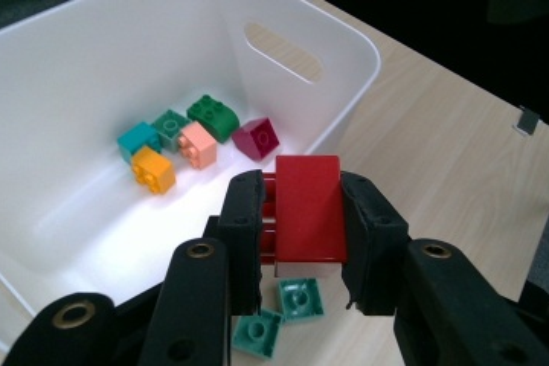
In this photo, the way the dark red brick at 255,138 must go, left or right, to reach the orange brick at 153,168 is left.
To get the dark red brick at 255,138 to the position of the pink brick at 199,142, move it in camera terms 5 centimeters to the left, 1 centimeter down and 2 centimeters back.
